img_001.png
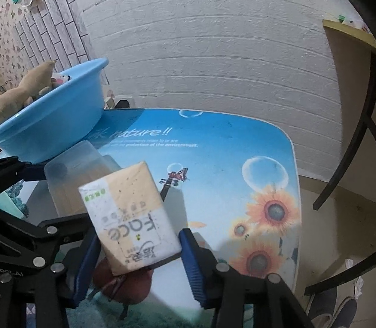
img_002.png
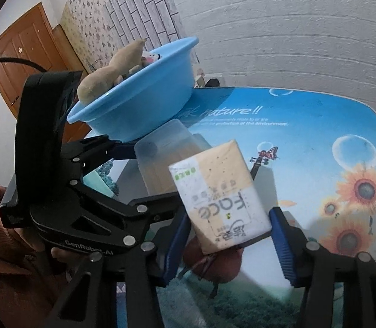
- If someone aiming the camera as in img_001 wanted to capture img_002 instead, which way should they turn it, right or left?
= left
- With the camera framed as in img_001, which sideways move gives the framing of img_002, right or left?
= left
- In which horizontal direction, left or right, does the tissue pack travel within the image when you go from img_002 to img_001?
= left
